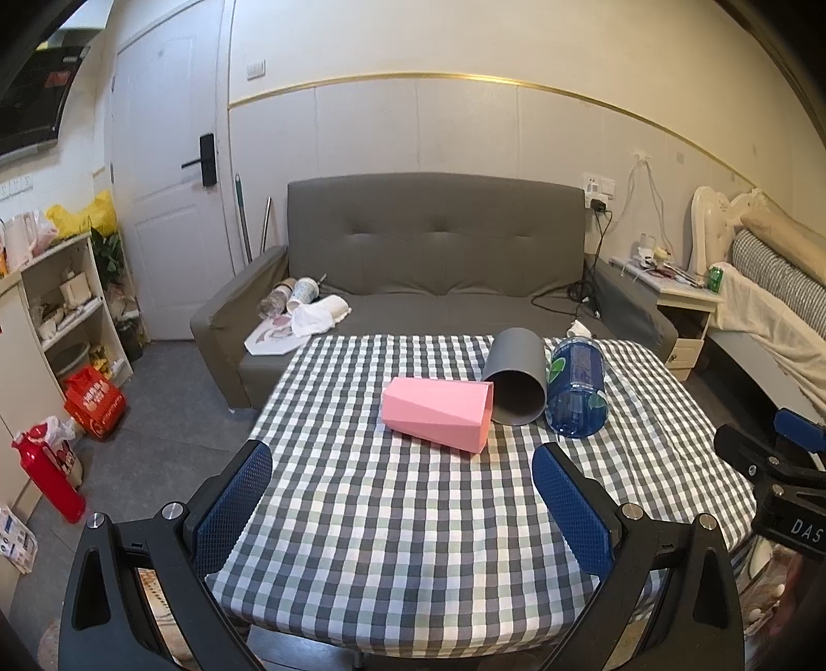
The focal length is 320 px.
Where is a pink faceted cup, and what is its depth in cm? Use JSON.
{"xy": [438, 419], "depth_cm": 26.4}
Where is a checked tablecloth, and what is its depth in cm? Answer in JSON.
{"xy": [392, 522], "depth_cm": 22.2}
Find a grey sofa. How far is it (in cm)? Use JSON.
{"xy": [439, 248], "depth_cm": 108.3}
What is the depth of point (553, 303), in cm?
105.1
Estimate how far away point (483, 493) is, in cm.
24.2
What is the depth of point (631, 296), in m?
0.809
